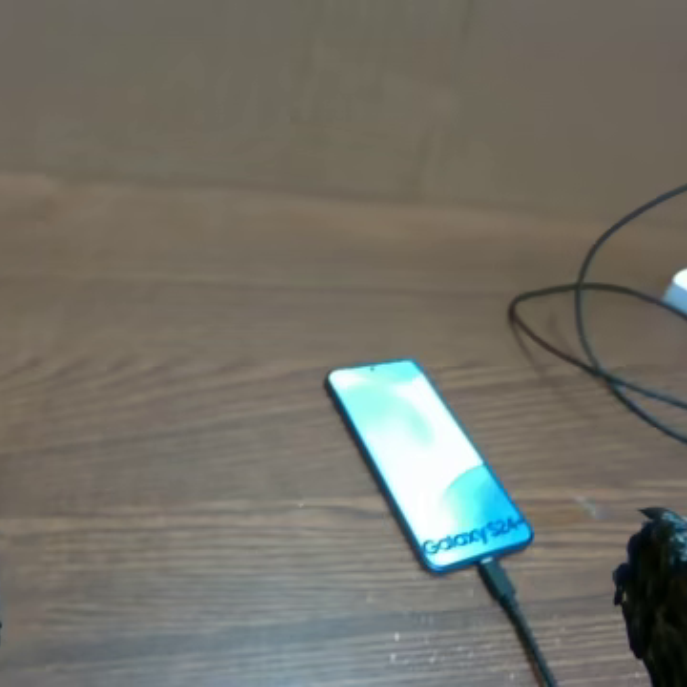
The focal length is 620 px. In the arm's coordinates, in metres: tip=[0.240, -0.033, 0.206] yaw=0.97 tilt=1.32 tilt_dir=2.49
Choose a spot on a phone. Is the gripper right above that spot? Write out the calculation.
Phone: pixel (430, 464)
Spot straight below the gripper: below the picture
Error right in the picture ≈ 0.131 m
Error up in the picture ≈ 0.199 m
Picture right, in the arm's axes = (cos(yaw), sin(yaw)) = (cos(0.97), sin(0.97)) = (0.565, 0.825)
Picture up, in the arm's axes = (-sin(yaw), cos(yaw)) = (-0.825, 0.565)
Move = error right × picture right + error up × picture up = 0.131 × (0.565, 0.825) + 0.199 × (-0.825, 0.565) = (-0.090, 0.221) m
Goal = tip + move = (0.240, -0.033) + (-0.090, 0.221) = (0.150, 0.188) m
Distance to move = √((-0.090)² + 0.221²) = 0.239 m
Lined up (within 0.02 m)? 0.239 ≥ 0.02, so no
